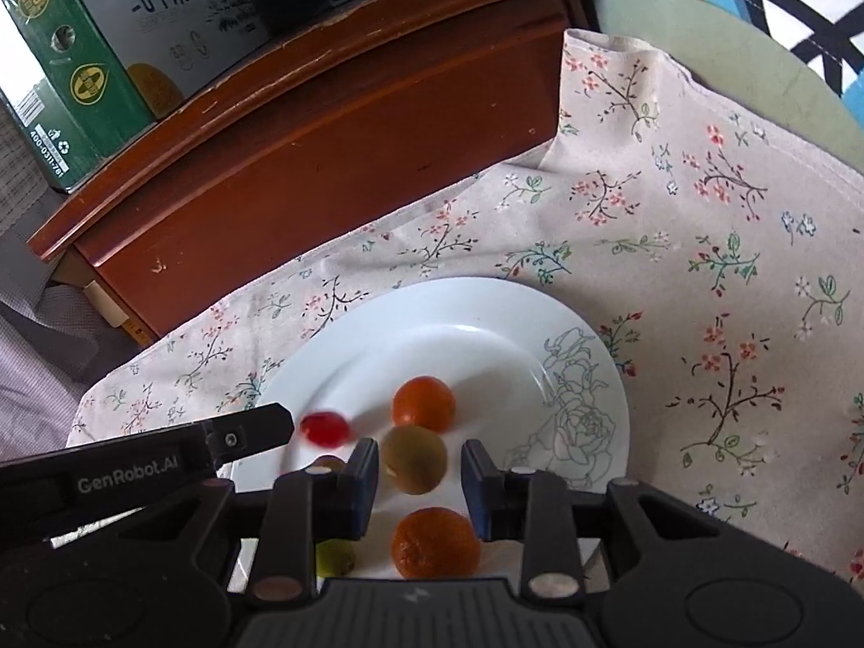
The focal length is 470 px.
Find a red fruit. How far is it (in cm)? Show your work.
Location: (325, 427)
Opposite edges: (307, 441), (344, 417)
Apparent size = sqrt((344 - 307)^2 + (441 - 417)^2) = 44 px
Real size: about 2.3 cm
Depth = focal length * real size / apparent size = 470 * 2.3 / 44 = 24.6 cm
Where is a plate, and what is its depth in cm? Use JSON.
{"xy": [484, 319], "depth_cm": 24.9}
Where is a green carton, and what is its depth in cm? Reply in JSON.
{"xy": [62, 61], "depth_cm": 20.8}
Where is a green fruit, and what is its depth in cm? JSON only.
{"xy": [333, 558], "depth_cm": 18.0}
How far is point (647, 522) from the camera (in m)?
0.069
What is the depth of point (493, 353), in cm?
23.8
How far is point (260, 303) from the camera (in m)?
0.357
